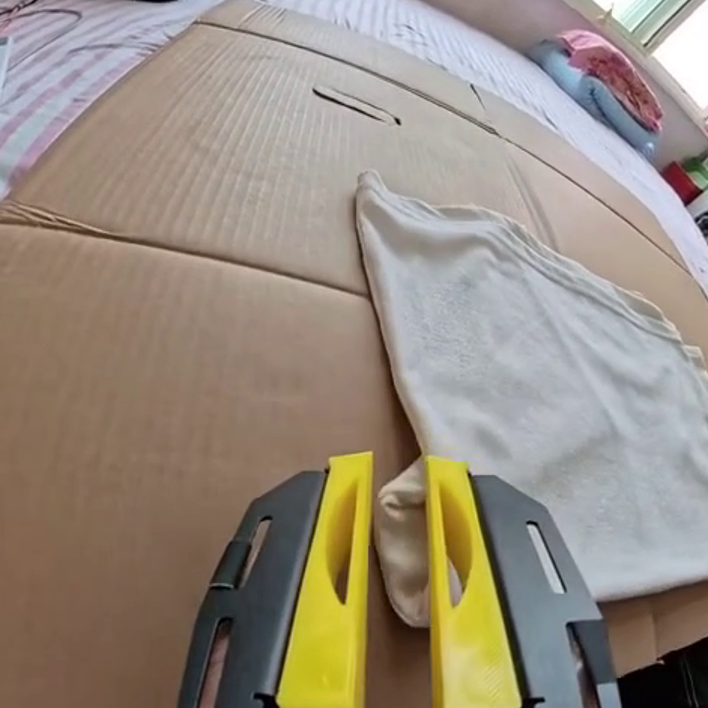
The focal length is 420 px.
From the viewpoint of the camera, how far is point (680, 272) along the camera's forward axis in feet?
3.493

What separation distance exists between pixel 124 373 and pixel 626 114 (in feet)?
10.025

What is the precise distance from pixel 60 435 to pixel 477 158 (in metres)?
0.730

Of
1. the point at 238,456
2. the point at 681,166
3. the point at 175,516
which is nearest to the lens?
the point at 175,516

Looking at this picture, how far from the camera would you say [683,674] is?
13.46 inches

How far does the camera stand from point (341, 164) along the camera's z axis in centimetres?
49.3

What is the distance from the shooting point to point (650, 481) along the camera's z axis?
0.402m

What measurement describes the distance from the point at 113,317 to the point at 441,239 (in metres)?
0.333

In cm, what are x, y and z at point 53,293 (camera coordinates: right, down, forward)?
(-21.0, -5.3, 26.1)

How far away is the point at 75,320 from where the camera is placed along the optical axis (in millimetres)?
257

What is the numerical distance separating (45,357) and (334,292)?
22.5 cm

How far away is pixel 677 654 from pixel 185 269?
0.721 m

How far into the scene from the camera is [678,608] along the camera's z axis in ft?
1.101

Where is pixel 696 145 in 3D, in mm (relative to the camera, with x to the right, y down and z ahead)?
(2829, -2023, 2761)

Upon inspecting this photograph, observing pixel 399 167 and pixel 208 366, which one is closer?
pixel 208 366

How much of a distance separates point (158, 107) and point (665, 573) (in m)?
0.762

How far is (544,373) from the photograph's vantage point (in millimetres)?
402

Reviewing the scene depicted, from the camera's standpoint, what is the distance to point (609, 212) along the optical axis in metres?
0.954

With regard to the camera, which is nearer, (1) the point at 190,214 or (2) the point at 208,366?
(2) the point at 208,366

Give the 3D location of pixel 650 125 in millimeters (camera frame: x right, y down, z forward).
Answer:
(1838, -1622, 2200)

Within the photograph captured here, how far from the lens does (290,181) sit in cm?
43.5

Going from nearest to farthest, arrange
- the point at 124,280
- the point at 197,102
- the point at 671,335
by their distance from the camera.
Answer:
the point at 124,280 < the point at 197,102 < the point at 671,335
